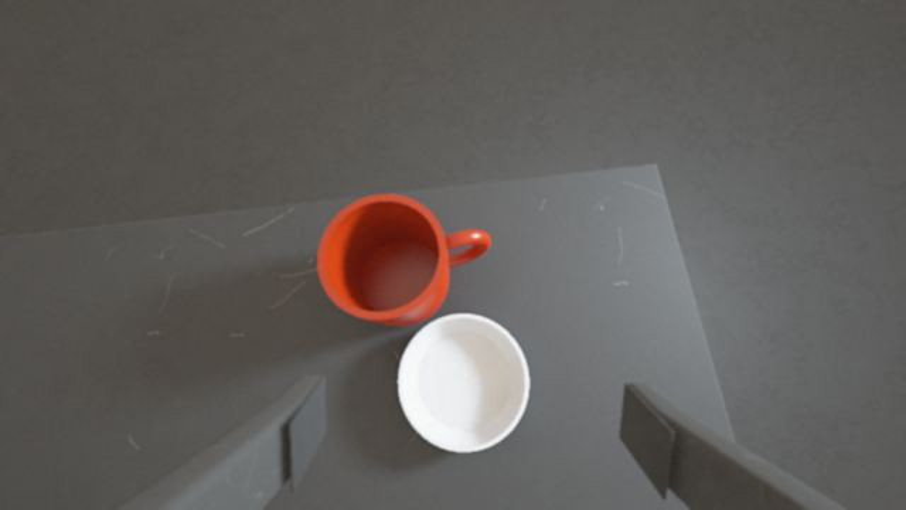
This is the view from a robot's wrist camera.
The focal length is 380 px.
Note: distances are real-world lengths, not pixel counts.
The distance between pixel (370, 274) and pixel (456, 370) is 104 mm.
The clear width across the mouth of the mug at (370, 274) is 74 mm.
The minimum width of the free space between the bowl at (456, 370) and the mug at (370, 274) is 7 mm.
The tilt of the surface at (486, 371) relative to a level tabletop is 0°.
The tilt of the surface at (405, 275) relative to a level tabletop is 0°.
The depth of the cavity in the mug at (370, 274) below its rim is 71 mm.
